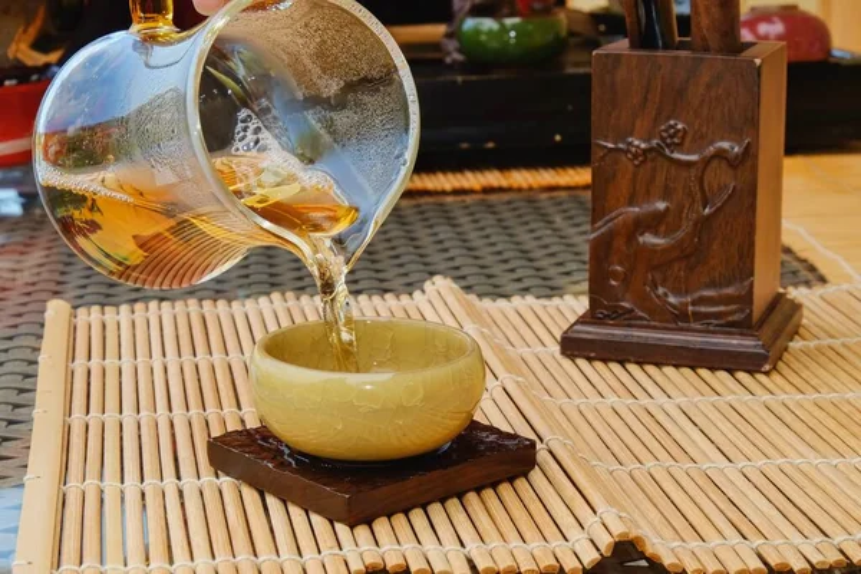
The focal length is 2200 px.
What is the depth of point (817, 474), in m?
0.692
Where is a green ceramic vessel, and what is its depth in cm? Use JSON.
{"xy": [513, 39], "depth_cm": 121.3}
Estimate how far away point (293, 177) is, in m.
0.716
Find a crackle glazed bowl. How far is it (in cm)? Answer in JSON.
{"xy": [375, 396], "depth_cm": 64.8}
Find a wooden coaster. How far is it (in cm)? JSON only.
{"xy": [370, 478], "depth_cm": 65.6}
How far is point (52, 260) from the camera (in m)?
0.997
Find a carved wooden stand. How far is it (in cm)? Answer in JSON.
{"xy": [686, 210], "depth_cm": 79.9}
